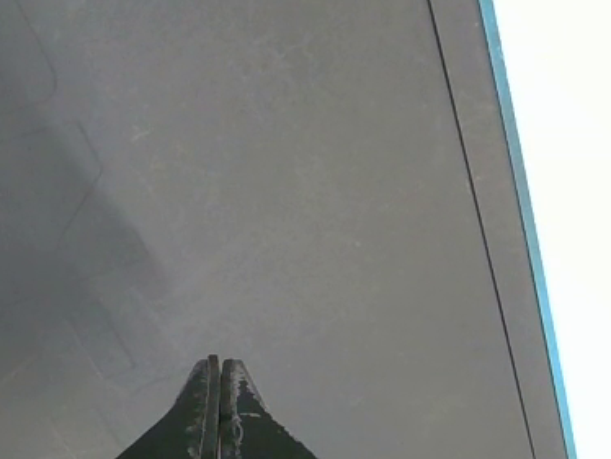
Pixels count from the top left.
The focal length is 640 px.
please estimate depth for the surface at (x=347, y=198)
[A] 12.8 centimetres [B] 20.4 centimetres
[B]

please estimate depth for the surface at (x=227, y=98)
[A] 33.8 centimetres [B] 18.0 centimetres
[B]

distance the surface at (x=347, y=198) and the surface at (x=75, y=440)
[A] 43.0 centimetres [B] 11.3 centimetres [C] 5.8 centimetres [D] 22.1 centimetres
[B]

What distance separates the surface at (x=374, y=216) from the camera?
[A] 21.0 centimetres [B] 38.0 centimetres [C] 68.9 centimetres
[A]

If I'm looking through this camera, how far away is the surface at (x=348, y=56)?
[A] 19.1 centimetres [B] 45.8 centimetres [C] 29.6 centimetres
[A]

